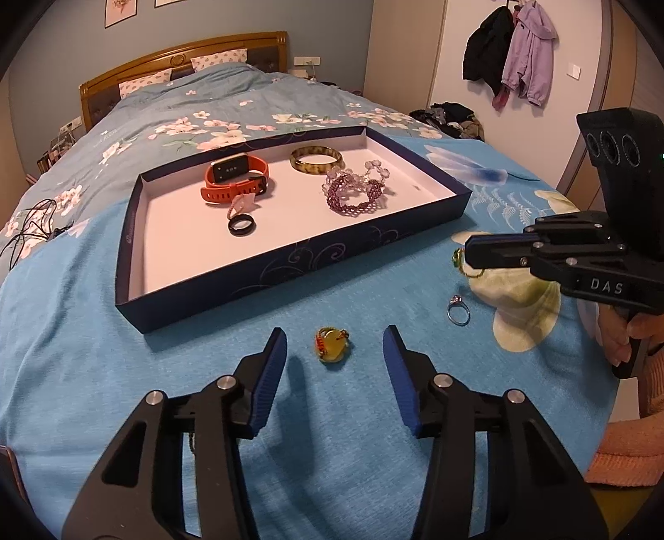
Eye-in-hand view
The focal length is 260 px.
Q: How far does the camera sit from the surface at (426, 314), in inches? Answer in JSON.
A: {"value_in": 6.2}
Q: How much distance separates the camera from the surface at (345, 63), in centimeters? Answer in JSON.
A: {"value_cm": 191.8}
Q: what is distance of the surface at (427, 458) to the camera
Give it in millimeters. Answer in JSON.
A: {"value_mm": 97}
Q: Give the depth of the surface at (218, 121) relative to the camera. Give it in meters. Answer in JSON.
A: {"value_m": 0.632}
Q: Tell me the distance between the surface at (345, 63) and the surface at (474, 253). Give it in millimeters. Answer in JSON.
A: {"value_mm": 2663}
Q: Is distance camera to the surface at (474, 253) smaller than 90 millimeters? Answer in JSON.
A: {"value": false}
